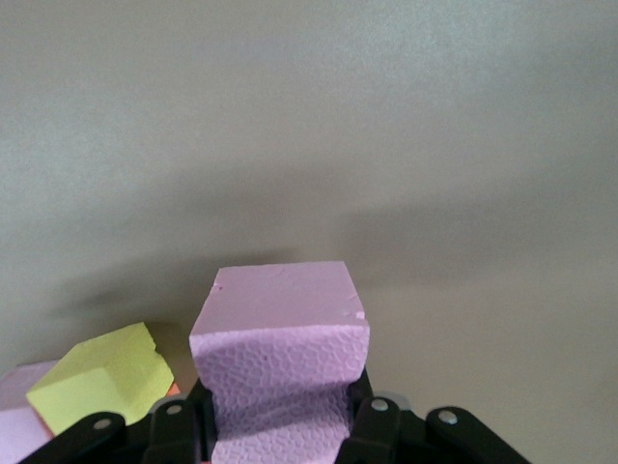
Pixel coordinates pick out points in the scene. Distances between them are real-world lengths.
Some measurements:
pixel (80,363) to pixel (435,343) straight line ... 26.7 cm
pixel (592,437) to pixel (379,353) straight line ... 20.8 cm
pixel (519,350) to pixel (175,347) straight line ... 28.1 cm
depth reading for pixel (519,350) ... 30.0 cm
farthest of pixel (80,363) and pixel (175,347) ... Pixel (175,347)
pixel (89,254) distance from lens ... 28.5 cm
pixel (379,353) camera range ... 30.4 cm
